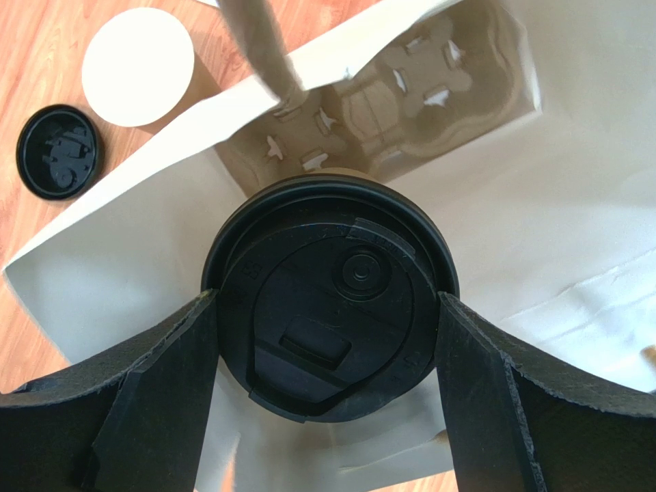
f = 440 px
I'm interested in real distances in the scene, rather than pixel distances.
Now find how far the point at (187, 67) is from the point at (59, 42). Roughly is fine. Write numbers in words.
Two hundred thirty-four millimetres
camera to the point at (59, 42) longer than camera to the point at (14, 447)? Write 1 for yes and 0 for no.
1
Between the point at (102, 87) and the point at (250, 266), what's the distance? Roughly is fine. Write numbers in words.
Two hundred sixty-seven millimetres
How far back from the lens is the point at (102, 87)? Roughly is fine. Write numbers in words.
Three hundred twenty-five millimetres
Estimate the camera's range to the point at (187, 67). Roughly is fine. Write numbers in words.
Three hundred thirteen millimetres
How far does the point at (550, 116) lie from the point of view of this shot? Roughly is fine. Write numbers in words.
Three hundred four millimetres
